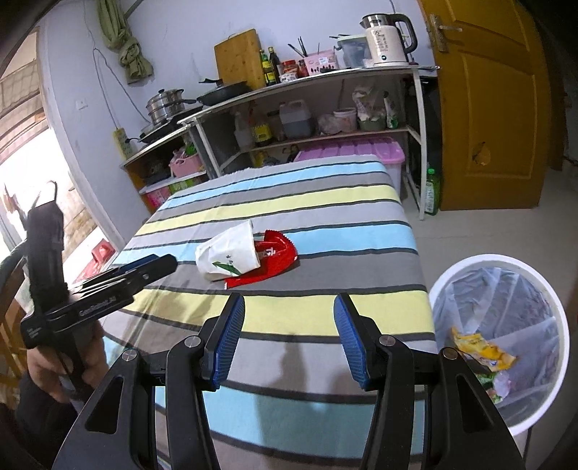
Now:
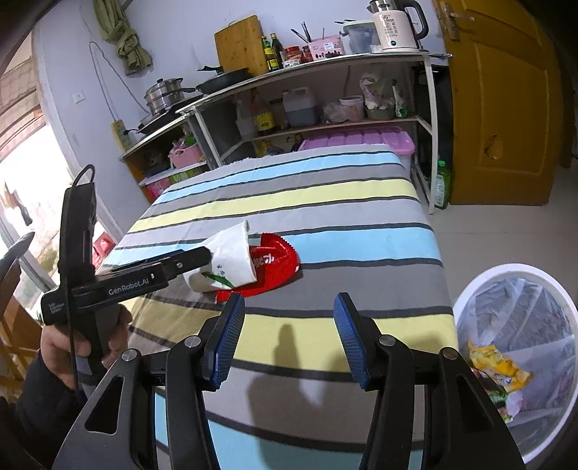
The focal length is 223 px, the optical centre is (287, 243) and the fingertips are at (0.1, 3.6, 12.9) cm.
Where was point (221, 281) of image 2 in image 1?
[229, 269]
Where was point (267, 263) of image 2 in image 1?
[269, 255]
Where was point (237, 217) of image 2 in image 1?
[241, 220]
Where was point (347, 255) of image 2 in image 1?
[337, 247]
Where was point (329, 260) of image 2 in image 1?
[321, 251]
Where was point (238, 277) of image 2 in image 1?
[245, 264]
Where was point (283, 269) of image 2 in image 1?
[283, 259]
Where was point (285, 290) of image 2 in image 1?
[285, 276]
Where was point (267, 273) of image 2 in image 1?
[269, 263]
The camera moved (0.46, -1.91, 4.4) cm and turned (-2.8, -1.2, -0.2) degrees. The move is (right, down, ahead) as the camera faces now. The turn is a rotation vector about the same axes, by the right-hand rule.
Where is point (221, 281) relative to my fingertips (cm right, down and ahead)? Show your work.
Same point in image 1: (229, 269)
Lens distortion: small
Without the rotation = (229, 269) rotated by (2.8, 1.2, 0.2) degrees = (234, 258)
Disparity in y = 258 - 281 = -23 px
Pixels from centre = 258 - 243 = 15 px
Depth = (focal length * move down - pixels from centre * move ahead) / disparity = (223 * (-1.91) - 15 * 4.4) / (-23) = (-425.93 - 66) / (-23) = -491.93 / (-23) = 21.4 cm
Right of the camera ≈ -6.6 cm
Down from the camera ≈ 3.8 cm
Offset = (right, down, depth) - fingertips = (-6.6, 3.8, 21.4) - (0.1, 3.6, 12.9) = (-6.7, 0.2, 8.5) cm
Between the fingers? no
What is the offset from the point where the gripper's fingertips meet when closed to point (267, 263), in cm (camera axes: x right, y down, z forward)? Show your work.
Same point in image 1: (269, 255)
Lens distortion: small
Without the rotation = (269, 255) rotated by (2.8, 1.2, 0.2) degrees = (274, 244)
Disparity in y = 244 - 263 = -19 px
Pixels from centre = 244 - 243 = 1 px
Depth = (focal length * move down - pixels from centre * move ahead) / disparity = (223 * (-1.91) - 1 * 4.4) / (-19) = (-425.93 - 4.4) / (-19) = -430.33 / (-19) = 22.6 cm
Right of the camera = (x - centre x) * depth / focal length = (267 - 287) * 22.6 / 223 = -2.0 cm
Down from the camera = (y - centre y) * depth / focal length = (263 - 243) * 22.6 / 223 = 2.0 cm
Offset = (right, down, depth) - fingertips = (-2.0, 2.0, 22.6) - (0.1, 3.6, 12.9) = (-2.1, -1.6, 9.7) cm
Between the fingers? no
